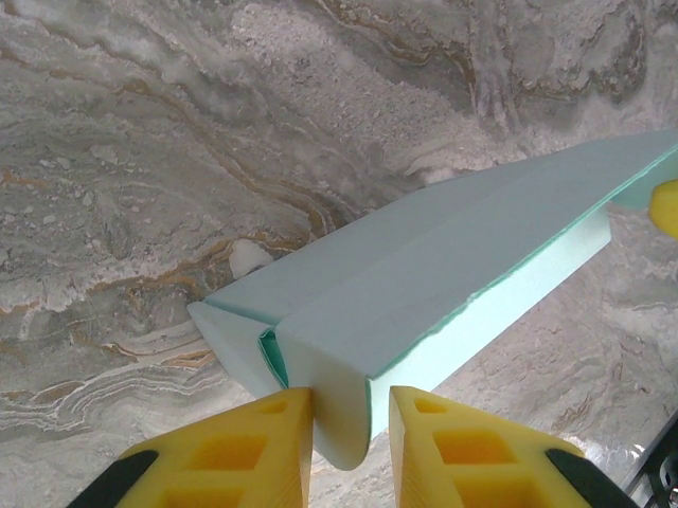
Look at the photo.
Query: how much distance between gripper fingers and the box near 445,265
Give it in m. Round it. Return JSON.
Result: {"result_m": 0.04}
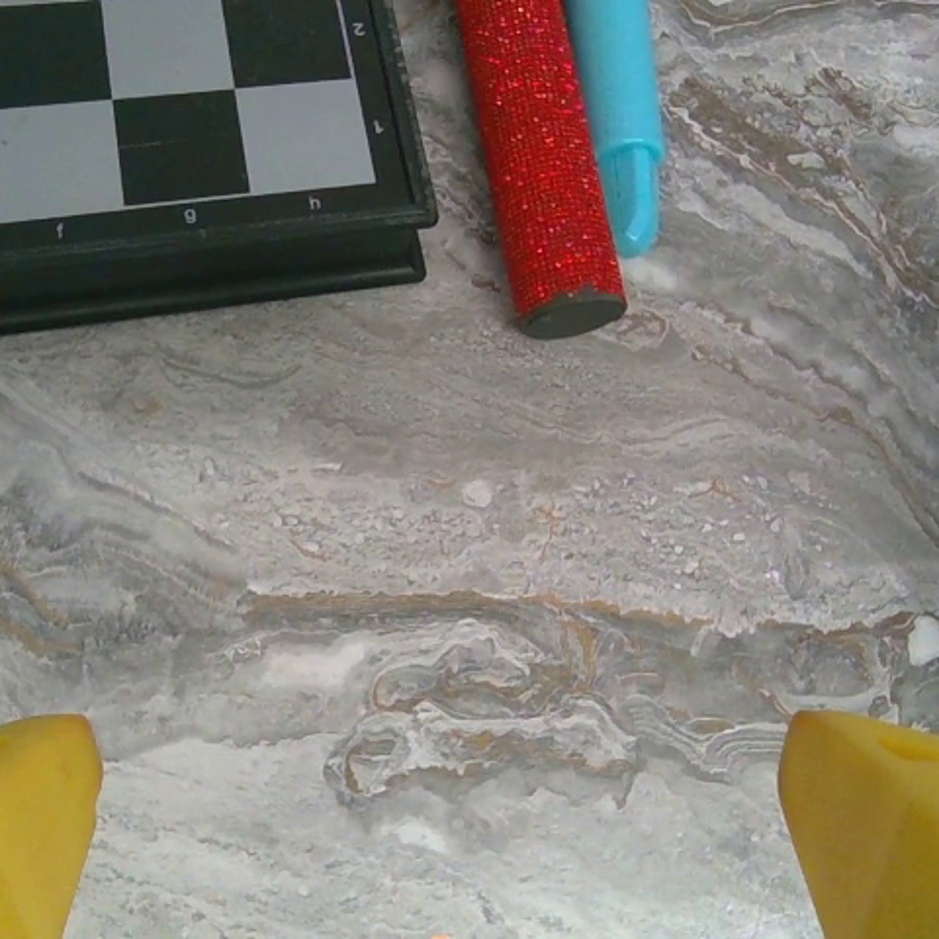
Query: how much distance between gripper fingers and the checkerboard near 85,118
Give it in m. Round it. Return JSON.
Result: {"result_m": 0.24}
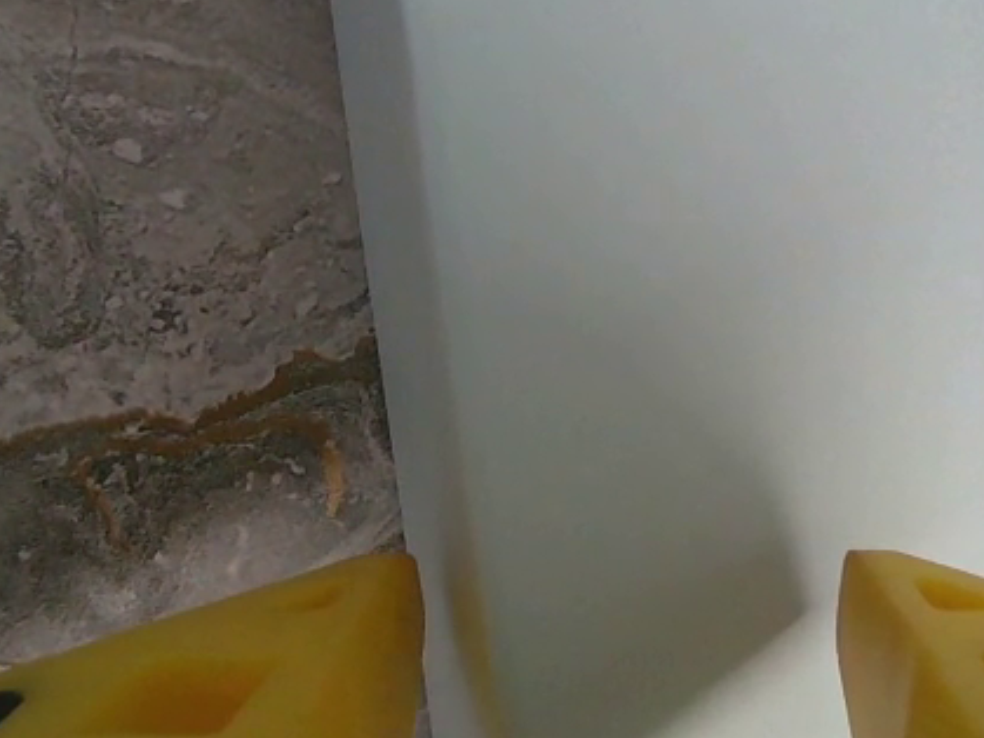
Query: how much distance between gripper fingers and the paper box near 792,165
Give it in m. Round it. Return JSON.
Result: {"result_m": 0.05}
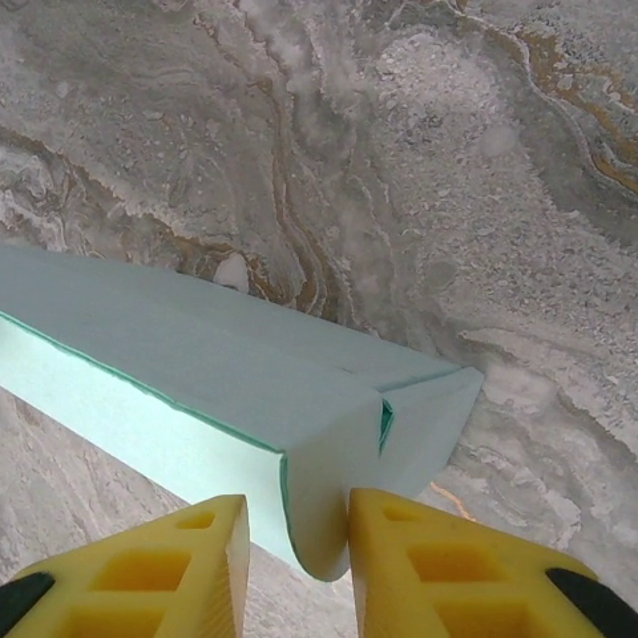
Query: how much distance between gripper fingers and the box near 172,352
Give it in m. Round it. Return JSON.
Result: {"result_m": 0.05}
